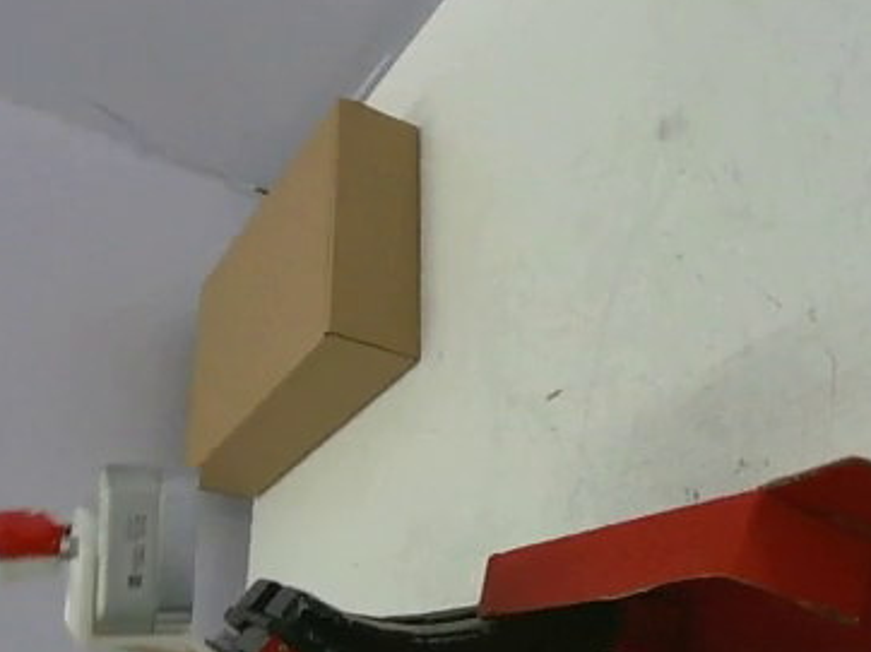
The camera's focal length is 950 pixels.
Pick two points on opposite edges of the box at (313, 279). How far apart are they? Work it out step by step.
True size ≈ 24.1 cm
Endpoints: (296, 464), (330, 112)
Size in pixels = √((330 - 296)² + (464 - 112)²) = 354 px
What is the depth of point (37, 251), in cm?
77.5
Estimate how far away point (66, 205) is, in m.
0.803
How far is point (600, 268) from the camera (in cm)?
43.3
